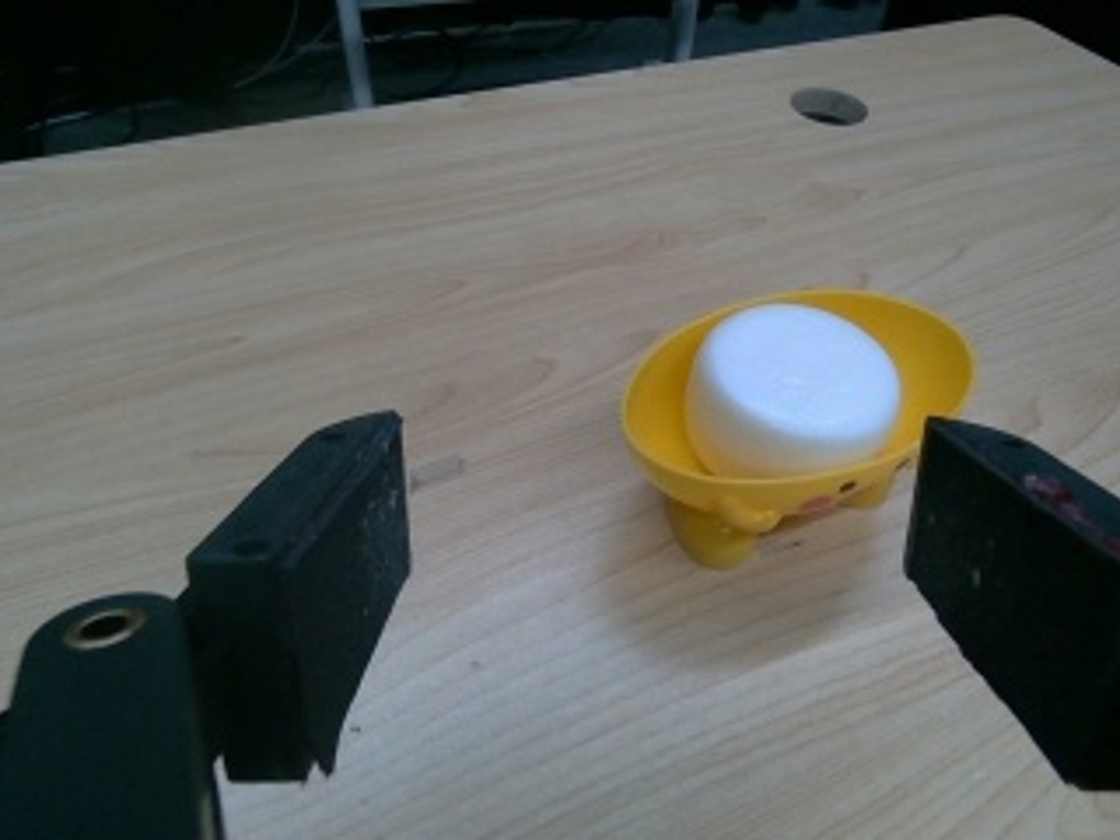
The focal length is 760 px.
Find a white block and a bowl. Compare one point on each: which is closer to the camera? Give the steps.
White block: pixel (789, 390), depth ≈ 22.8 cm
Bowl: pixel (929, 369), depth ≈ 26.3 cm
Compare the depths: 22.8 < 26.3
Closer: white block
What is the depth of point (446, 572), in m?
0.25
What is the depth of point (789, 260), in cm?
37.6
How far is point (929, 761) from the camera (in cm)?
22.1
